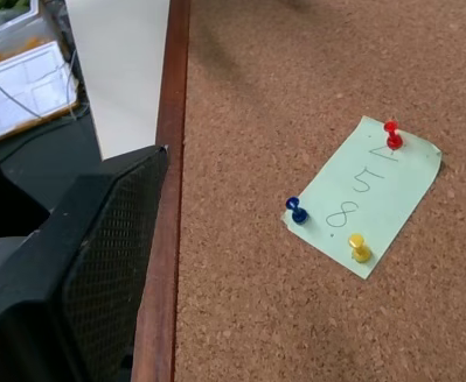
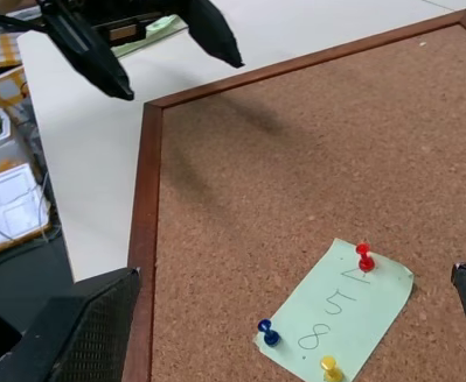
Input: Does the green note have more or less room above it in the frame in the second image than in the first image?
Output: more
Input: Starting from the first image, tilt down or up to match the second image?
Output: up
